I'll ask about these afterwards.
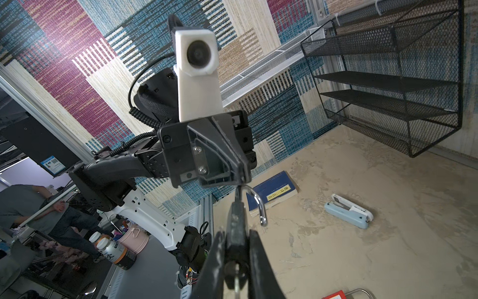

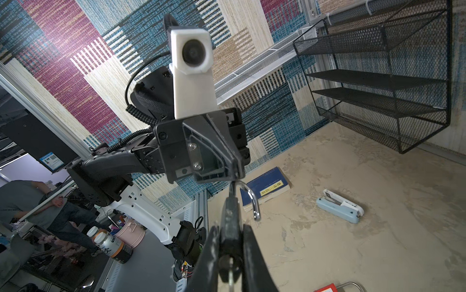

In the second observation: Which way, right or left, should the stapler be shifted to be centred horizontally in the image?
left
